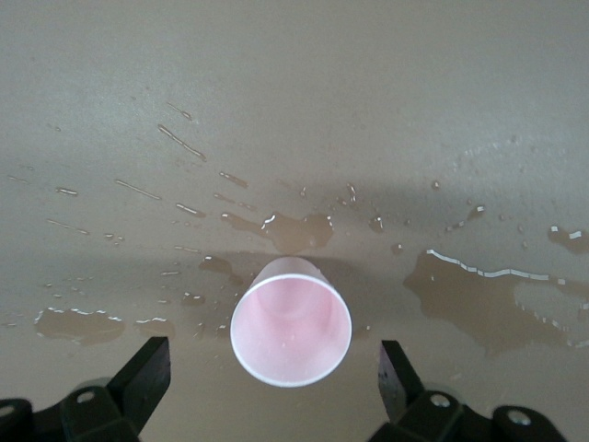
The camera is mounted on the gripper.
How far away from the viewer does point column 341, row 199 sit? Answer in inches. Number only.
11.8
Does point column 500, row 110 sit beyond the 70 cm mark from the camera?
No
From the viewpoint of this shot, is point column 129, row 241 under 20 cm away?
No
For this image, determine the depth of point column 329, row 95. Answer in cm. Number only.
28.2
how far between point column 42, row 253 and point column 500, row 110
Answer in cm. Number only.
39.7
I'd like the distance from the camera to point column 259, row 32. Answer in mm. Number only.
270
